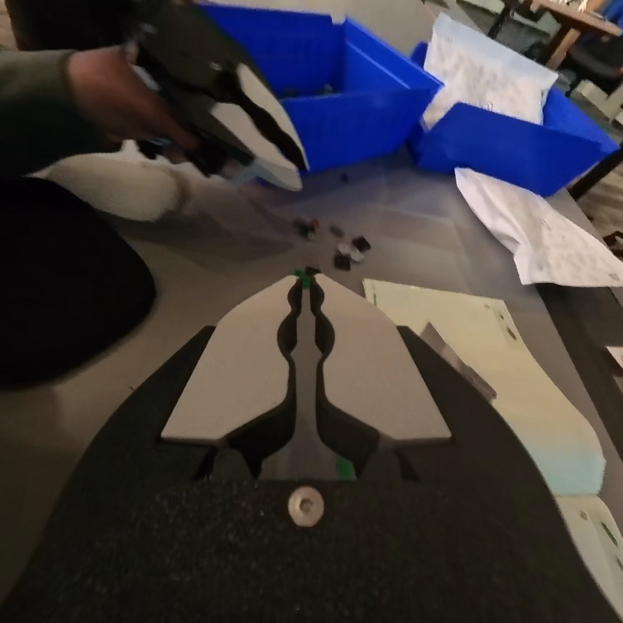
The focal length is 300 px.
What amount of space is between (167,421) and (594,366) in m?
0.43

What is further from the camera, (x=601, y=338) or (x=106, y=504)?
(x=601, y=338)

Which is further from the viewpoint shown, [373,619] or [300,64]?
[300,64]

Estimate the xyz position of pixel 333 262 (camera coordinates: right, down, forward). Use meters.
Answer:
(0.023, -0.053, 0.314)

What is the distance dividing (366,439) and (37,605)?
58mm

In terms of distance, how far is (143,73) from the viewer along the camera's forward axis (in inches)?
7.07

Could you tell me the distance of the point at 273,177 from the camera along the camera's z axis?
0.24m

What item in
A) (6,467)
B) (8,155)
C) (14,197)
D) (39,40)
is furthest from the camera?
(39,40)

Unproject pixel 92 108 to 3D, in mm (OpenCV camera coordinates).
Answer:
(-159, -148, 206)

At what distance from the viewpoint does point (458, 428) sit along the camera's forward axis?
0.07m

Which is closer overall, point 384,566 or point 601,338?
point 384,566

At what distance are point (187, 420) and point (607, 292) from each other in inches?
22.03

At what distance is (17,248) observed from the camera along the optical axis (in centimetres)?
21.5

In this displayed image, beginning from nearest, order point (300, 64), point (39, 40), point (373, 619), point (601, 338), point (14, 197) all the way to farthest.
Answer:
point (373, 619)
point (14, 197)
point (601, 338)
point (300, 64)
point (39, 40)

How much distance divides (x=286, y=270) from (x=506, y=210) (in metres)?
0.30

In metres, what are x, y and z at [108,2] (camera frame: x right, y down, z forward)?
(-0.117, -0.178, 0.160)

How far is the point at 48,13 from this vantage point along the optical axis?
28.99 inches

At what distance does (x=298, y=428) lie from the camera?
0.22 meters

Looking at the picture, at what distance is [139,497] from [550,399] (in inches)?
12.91

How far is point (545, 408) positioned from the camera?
0.26 m

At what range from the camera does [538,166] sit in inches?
18.27

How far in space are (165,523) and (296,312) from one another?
8.6cm

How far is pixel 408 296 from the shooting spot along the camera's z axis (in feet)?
1.03
